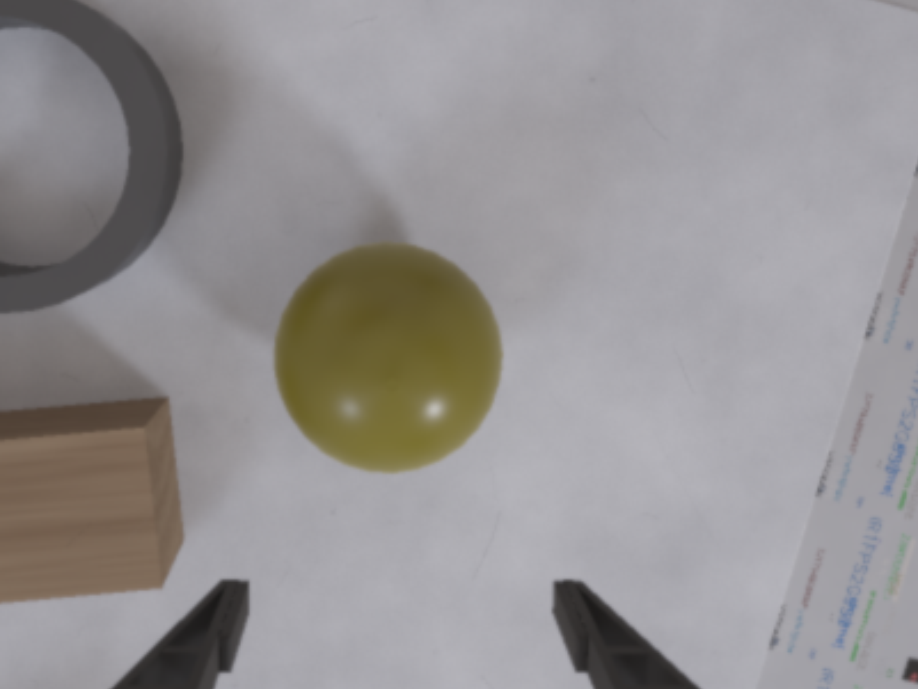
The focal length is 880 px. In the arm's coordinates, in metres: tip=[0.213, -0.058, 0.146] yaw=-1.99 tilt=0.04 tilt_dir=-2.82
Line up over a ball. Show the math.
Ball: at (388, 358)
Spot straight below the gripper: (385, 420)
Error right in the picture ≈ 0.001 m
Error up in the picture ≈ 0.016 m
Picture right, in the arm's axes = (cos(yaw), sin(yaw)) = (cos(-1.99), sin(-1.99)) = (-0.407, -0.913)
Picture up, in the arm's axes = (-sin(yaw), cos(yaw)) = (0.913, -0.407)
Move = error right × picture right + error up × picture up = 0.001 × (-0.407, -0.913) + 0.016 × (0.913, -0.407) = (0.014, -0.007) m
Goal = tip + move = (0.213, -0.058) + (0.014, -0.007) = (0.227, -0.065) m
Length of the move = √(0.014² + (-0.007)²) = 0.016 m
Already lined up (within 0.02 m)? 0.016 < 0.02, so yes
